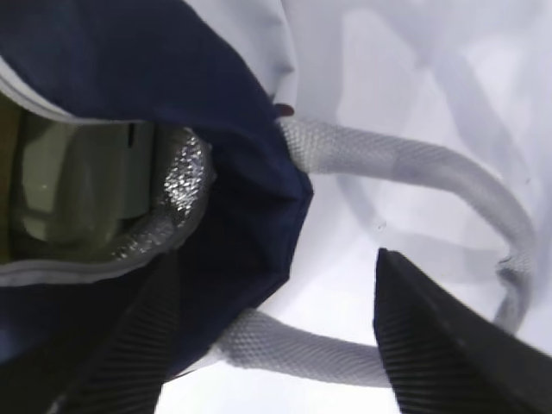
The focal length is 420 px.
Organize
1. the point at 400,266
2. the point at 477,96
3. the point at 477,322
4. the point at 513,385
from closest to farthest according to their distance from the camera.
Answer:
the point at 513,385
the point at 477,322
the point at 400,266
the point at 477,96

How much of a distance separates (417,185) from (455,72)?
0.199ft

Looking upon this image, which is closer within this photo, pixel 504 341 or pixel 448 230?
pixel 504 341

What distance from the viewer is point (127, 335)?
0.083 meters

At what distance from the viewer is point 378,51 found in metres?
0.229

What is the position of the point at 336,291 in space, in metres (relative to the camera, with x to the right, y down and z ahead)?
(0.034, 0.058, 0.246)

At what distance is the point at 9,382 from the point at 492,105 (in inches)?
8.81

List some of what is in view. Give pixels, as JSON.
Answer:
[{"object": "pale sage-green lid", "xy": [68, 190]}]

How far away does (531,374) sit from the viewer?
0.065m

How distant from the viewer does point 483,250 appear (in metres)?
0.221

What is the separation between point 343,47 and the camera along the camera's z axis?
0.767 ft

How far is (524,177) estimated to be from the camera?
0.213m

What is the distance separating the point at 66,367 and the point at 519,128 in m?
0.219

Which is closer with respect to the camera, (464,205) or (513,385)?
(513,385)

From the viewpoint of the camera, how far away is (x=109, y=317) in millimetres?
84

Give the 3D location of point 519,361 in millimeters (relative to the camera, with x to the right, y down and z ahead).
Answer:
(39, 28, 69)

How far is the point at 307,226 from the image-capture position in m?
0.247

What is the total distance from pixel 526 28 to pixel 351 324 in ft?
0.587
